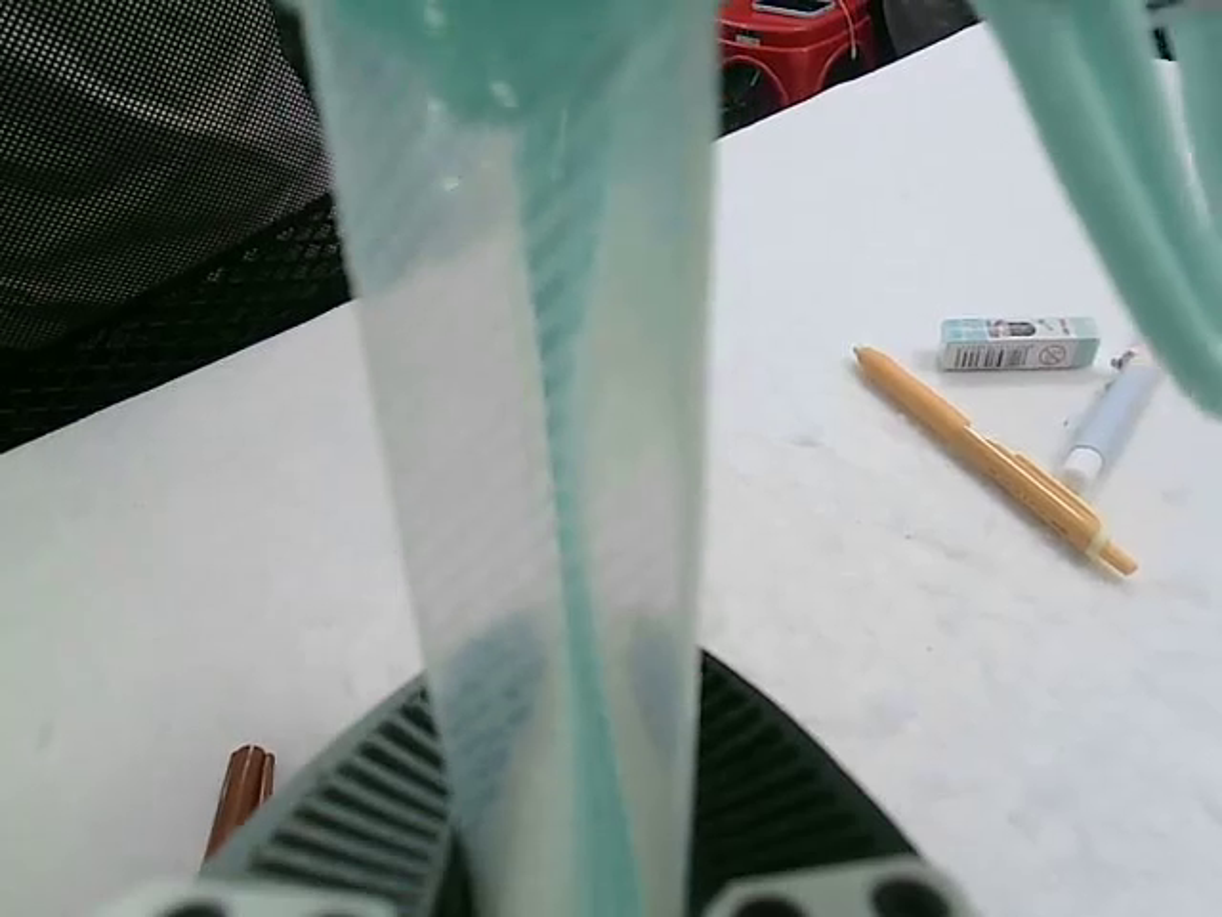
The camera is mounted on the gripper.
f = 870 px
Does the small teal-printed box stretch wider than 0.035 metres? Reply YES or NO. NO
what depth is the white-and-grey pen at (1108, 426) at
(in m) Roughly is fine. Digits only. 0.28
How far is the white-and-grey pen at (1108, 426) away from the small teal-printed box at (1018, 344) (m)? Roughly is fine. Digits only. 0.04
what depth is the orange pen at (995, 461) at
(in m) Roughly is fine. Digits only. 0.27
